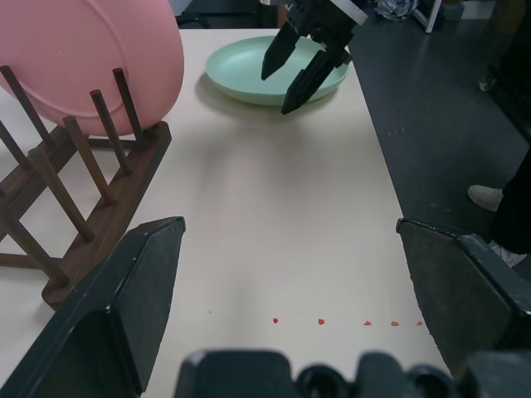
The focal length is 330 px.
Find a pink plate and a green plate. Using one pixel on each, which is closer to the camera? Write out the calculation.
Pink plate: pixel (61, 46), depth ≈ 25.5 cm
Green plate: pixel (235, 65), depth ≈ 46.9 cm
Compare the depths: 25.5 < 46.9
Closer to the camera: pink plate
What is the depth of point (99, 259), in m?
0.23
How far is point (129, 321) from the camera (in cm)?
6.4
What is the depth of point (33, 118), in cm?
30.1
